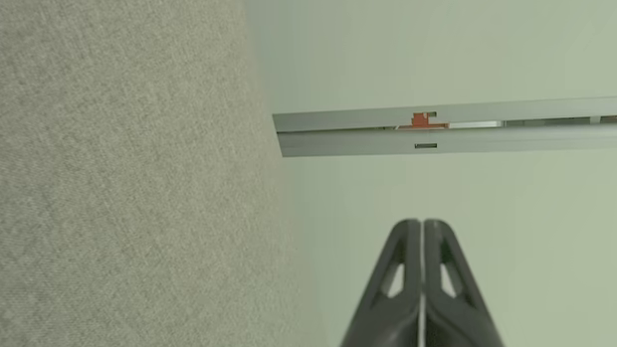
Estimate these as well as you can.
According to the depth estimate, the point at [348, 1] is 66.8 centimeters from the camera.
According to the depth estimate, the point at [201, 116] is 30.3 centimeters from the camera.
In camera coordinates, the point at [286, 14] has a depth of 70.0 centimeters.
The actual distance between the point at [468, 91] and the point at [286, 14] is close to 27.5 centimeters.
